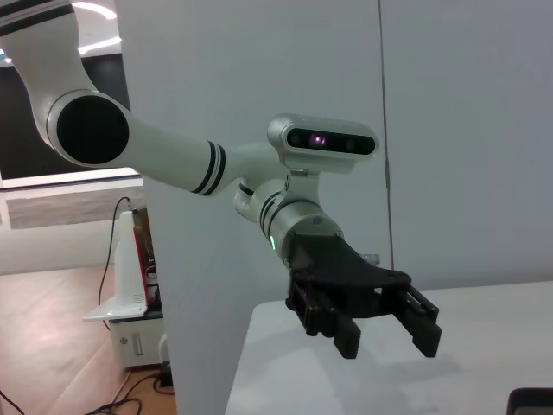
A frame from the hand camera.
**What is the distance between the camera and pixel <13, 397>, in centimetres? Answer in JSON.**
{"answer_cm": 216.4}

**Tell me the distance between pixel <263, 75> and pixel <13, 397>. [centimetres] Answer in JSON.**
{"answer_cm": 200.0}

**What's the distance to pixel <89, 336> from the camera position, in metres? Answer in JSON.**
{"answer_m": 2.699}

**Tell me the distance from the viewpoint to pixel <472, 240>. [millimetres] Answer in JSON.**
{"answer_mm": 830}

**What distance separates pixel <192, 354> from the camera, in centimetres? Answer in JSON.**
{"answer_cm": 88.5}

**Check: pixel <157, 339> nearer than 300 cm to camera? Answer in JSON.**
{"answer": true}

